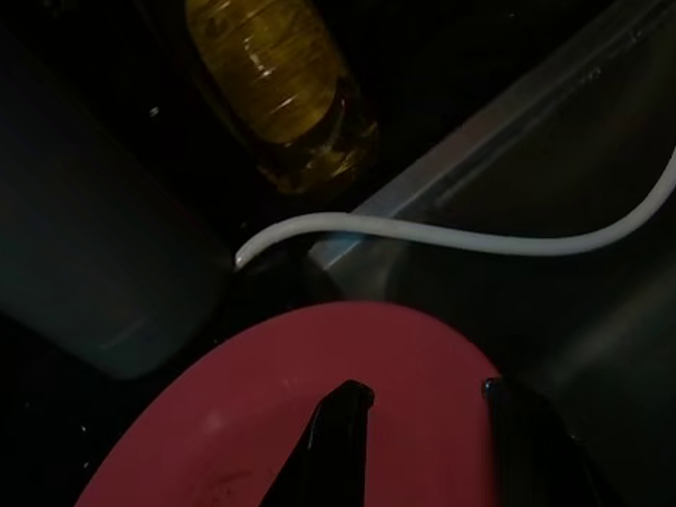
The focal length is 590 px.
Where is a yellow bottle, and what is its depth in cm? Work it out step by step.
Location: (290, 93)
Edges: (221, 97), (332, 42)
Size in pixels = √((332 − 221)² + (97 − 42)²) = 124 px
True size ≈ 7.3 cm
Distance = focal length × true size / size in pixels = 590 × 7.3 / 124 = 34.7 cm
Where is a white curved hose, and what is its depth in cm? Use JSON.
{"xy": [413, 231], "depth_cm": 34.6}
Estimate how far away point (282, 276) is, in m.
0.342
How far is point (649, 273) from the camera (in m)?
0.447
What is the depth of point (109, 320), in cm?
30.7
